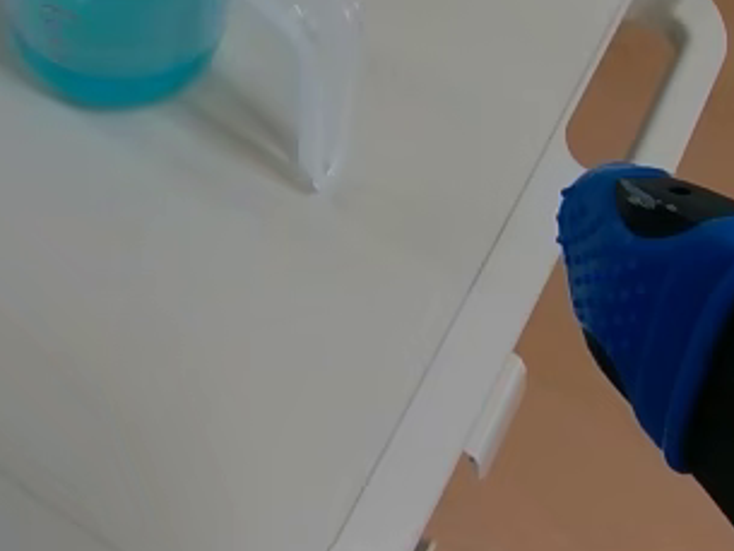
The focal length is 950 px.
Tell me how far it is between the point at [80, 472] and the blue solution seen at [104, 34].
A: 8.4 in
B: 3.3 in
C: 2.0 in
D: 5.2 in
D
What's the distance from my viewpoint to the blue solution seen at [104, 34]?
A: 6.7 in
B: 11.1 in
B
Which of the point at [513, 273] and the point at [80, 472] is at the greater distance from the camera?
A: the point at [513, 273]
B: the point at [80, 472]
A
